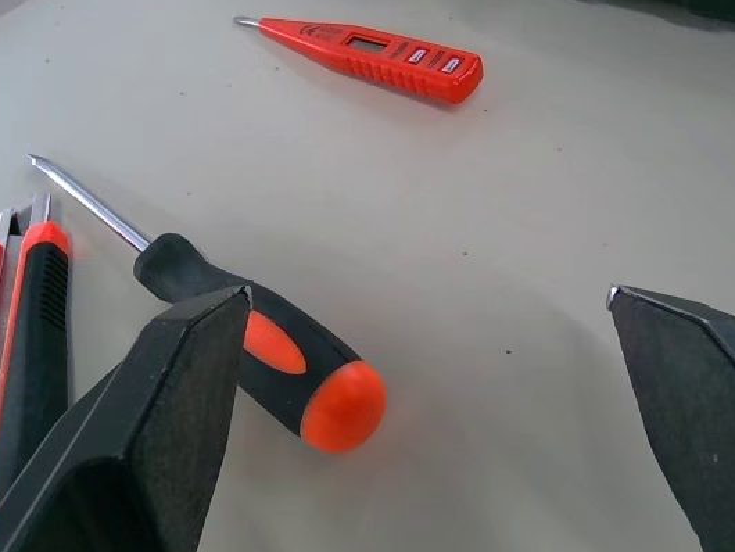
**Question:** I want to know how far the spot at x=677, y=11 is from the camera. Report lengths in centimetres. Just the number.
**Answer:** 17.8

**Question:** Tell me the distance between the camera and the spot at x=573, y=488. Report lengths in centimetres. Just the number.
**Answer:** 10.1

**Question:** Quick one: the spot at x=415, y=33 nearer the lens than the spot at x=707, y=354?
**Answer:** No

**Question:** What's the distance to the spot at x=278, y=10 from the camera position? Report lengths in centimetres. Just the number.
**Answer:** 23.3

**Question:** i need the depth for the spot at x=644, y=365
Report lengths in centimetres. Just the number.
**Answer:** 8.8

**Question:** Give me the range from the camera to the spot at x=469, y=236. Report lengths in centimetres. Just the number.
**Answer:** 14.4

